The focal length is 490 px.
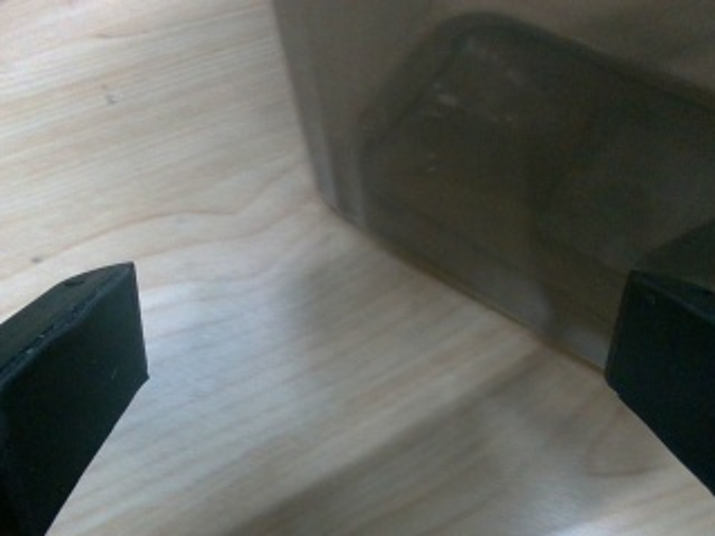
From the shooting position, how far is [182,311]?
146mm

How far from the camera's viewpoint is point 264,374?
13.8 cm

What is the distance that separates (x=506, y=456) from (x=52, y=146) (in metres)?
0.184

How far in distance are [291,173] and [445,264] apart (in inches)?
2.45

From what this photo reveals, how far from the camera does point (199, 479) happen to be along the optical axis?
126mm

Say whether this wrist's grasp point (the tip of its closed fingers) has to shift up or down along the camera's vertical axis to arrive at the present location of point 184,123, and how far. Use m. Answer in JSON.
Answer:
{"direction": "up", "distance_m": 0.062}

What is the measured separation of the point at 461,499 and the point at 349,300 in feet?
0.204

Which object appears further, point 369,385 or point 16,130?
point 16,130

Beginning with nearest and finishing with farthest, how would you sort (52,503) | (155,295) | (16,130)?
(52,503)
(155,295)
(16,130)

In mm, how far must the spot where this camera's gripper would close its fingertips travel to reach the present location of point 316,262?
45

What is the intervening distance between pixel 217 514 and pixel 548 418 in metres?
0.092

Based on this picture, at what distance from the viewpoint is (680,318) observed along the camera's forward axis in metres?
0.075

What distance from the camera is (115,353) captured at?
74 mm

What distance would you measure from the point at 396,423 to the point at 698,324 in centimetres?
8.1

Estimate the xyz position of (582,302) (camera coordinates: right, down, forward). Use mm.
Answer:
(54, 8, 121)

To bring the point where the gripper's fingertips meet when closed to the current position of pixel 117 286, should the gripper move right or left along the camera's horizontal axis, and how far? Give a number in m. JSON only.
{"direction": "left", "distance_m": 0.041}

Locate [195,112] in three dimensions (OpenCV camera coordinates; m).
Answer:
(-0.062, -0.059, 0.180)

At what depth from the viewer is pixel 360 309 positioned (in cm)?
14.8

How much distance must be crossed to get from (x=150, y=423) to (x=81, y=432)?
0.070m

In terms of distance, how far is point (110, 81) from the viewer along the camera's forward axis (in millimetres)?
187

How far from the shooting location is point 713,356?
0.230 ft

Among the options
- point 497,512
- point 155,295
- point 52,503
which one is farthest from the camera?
point 155,295

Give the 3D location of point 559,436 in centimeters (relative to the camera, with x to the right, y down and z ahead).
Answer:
(5.5, 4.6, 13.5)

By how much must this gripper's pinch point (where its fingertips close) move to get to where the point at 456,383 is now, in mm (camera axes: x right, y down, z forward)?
(25, 25, 26)

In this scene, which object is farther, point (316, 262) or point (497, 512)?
point (316, 262)

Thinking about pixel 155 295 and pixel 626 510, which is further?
pixel 155 295

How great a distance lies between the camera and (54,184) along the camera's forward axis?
0.539 feet
